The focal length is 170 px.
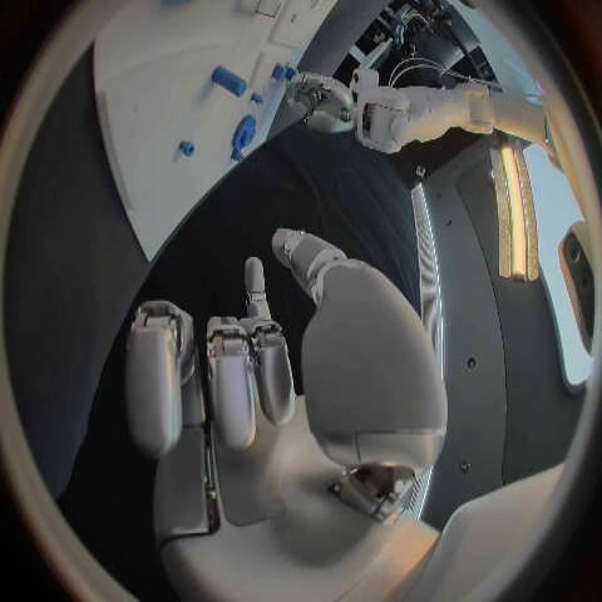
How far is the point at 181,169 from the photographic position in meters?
0.17

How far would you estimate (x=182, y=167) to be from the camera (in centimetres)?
17.1

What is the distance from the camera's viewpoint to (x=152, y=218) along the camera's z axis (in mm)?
168
